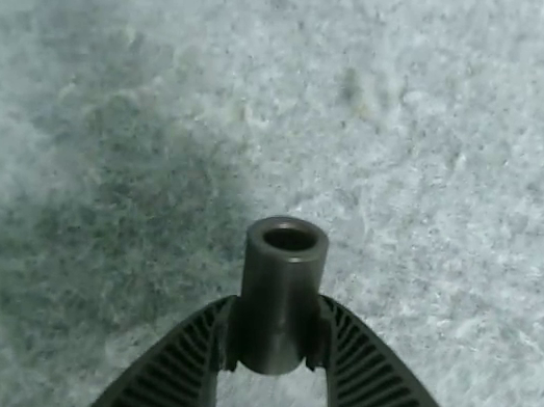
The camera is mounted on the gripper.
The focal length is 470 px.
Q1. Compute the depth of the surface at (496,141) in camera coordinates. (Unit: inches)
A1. 7.3

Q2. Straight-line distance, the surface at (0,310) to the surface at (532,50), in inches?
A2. 8.9

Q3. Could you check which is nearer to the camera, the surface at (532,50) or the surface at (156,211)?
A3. surface at (156,211)

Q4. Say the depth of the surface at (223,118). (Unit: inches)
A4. 7.0

